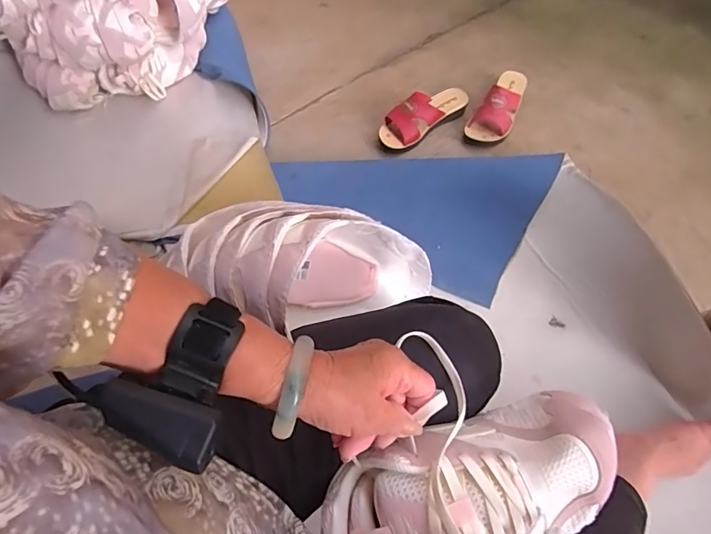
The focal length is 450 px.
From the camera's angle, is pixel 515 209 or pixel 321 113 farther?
pixel 321 113

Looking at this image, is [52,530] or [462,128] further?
[462,128]

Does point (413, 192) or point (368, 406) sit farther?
point (413, 192)

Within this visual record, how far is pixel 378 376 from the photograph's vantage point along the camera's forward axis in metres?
0.290

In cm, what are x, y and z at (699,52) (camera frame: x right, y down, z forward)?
(79.8, -49.7, 104.3)

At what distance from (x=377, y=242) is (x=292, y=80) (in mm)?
720

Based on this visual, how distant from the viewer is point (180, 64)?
1.041 meters

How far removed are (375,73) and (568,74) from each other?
1.476 ft

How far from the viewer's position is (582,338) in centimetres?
75.5

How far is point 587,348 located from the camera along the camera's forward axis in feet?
2.442

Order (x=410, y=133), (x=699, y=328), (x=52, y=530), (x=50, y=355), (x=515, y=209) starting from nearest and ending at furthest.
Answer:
(x=52, y=530)
(x=50, y=355)
(x=699, y=328)
(x=515, y=209)
(x=410, y=133)

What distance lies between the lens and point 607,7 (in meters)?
1.142

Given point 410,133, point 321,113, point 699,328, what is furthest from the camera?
point 321,113

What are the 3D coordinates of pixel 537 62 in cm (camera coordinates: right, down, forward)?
(43.2, -48.7, 107.0)

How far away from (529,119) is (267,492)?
0.937 metres

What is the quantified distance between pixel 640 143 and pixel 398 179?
0.526 metres

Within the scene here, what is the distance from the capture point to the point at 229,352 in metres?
0.268

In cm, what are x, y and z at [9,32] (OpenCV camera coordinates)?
(-69.6, -47.0, 90.5)

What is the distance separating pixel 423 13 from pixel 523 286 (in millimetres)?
790

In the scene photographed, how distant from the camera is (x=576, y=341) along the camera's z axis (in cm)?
75.3

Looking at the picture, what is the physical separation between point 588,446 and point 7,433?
1.157ft

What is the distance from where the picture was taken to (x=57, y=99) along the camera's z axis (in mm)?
1010

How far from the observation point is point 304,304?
526 millimetres
